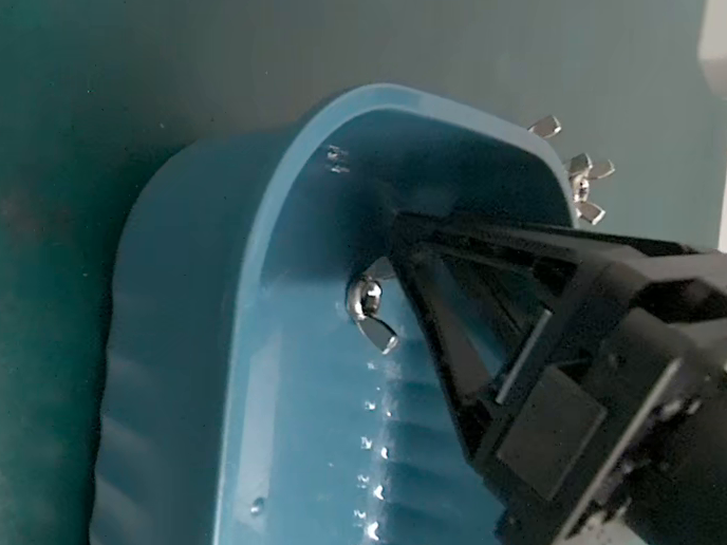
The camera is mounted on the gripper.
Which is at a greater distance from the camera, the spot at 461,155 or the spot at 208,217? Answer: The spot at 461,155
In this picture, how far from the camera is the spot at 457,74? Answer: Around 31.5 centimetres
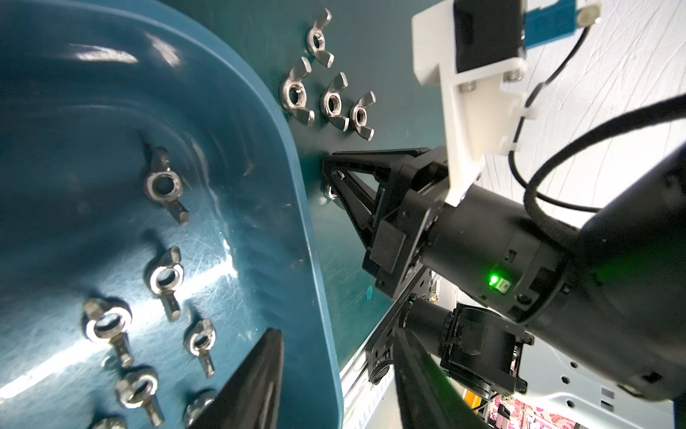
In this picture, how far from the camera is the spot at 213,200? Answer: Around 13.4 centimetres
